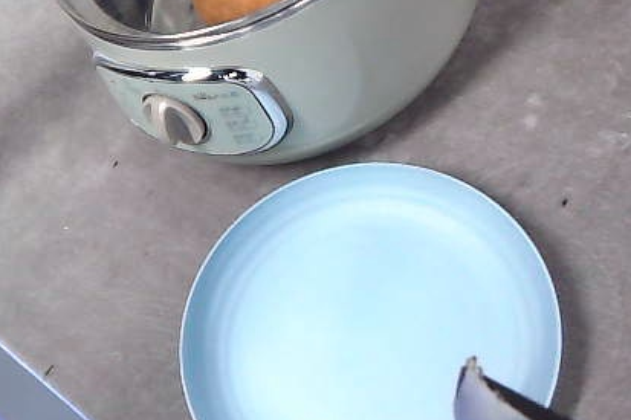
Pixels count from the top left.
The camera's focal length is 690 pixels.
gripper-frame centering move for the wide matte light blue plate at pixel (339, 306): 7.0 centimeters to the right, 10.0 centimeters down
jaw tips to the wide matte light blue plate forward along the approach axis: 24.1 centimeters
